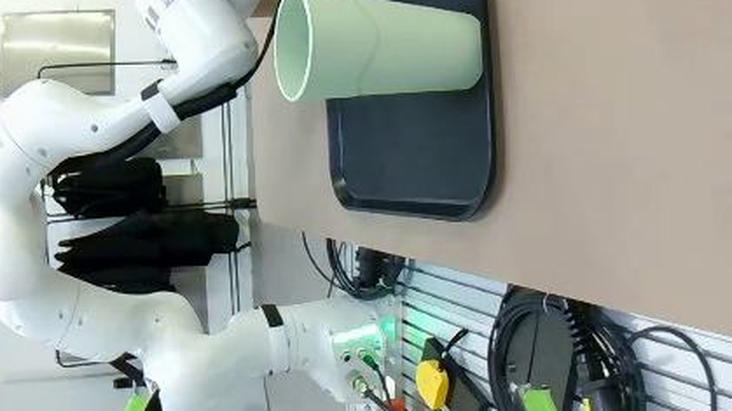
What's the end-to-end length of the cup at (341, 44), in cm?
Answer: About 17.0 centimetres.
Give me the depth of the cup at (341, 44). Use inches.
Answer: About 17.3 inches.
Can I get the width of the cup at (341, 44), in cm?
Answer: About 7.3 centimetres.
